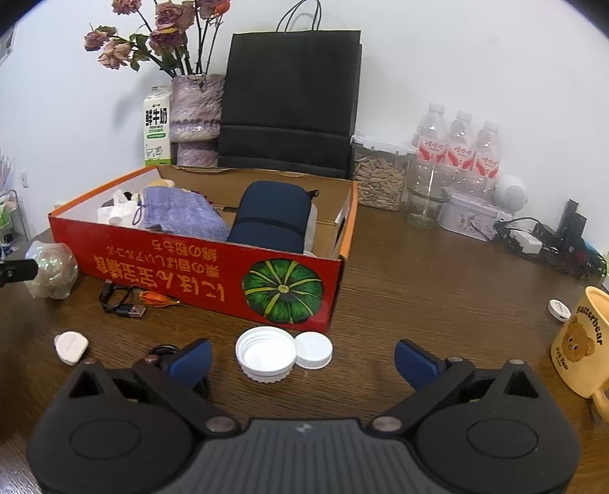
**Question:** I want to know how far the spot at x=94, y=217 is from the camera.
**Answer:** That's 28.9 centimetres.

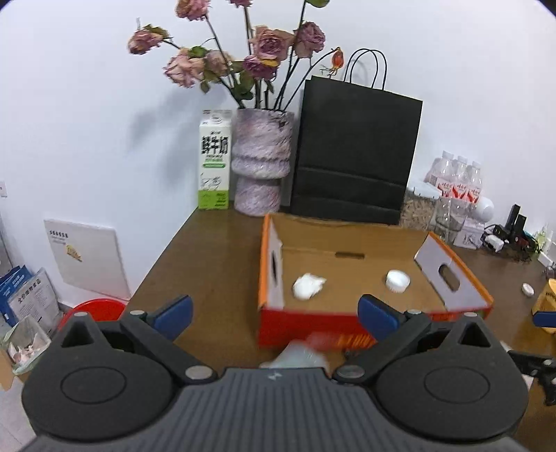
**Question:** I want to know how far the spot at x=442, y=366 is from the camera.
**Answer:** That's 5.4 centimetres.

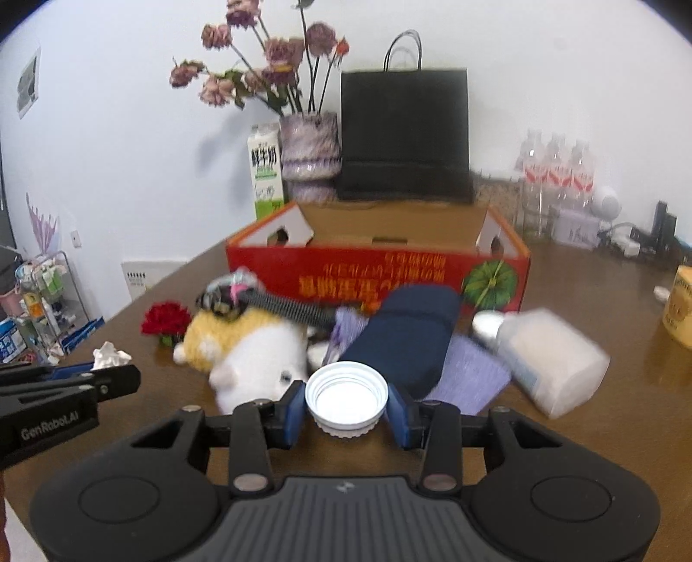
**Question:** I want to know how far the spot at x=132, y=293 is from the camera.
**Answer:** That's 117.8 centimetres.

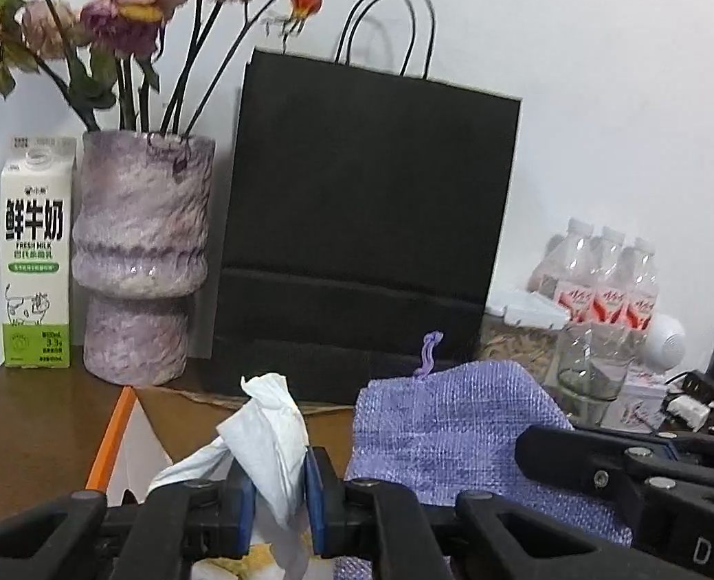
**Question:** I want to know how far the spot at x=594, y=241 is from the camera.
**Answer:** That's 63.2 centimetres.

